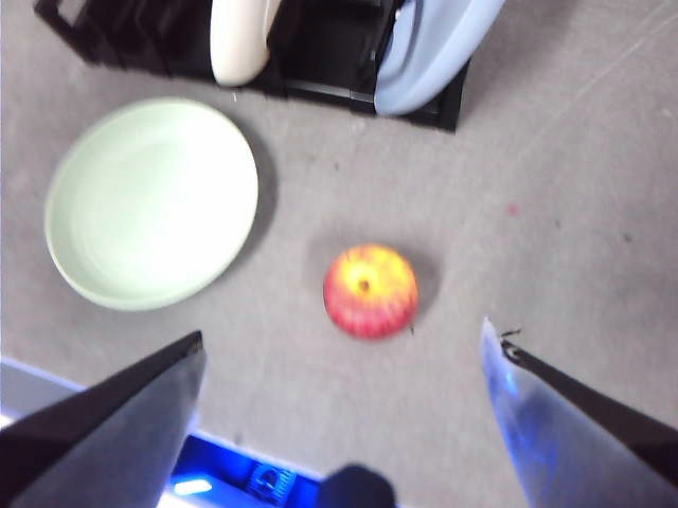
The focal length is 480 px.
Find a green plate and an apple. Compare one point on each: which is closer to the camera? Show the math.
Green plate: at (154, 193), depth: about 45.1 cm
Apple: at (371, 293), depth: about 33.9 cm
Compare the depths: 33.9 < 45.1
Answer: apple
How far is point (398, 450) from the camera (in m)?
0.364
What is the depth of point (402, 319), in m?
0.339
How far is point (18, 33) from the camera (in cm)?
53.6
